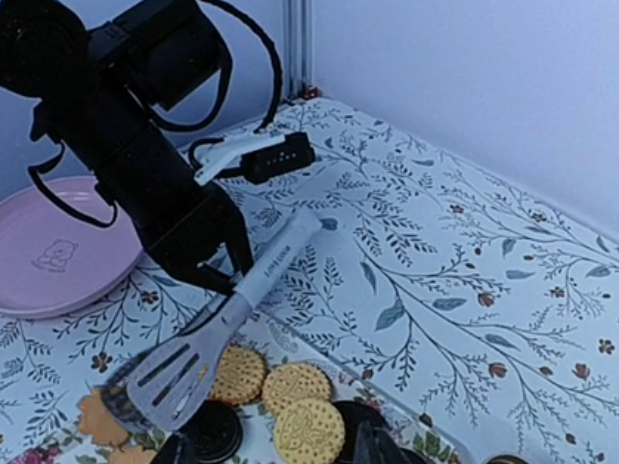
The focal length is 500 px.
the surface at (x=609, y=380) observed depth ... 35 centimeters.
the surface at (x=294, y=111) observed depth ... 69 centimeters.
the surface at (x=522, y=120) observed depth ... 53 centimeters.
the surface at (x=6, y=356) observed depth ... 36 centimeters.
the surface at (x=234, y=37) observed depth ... 65 centimeters.
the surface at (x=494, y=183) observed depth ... 55 centimeters.
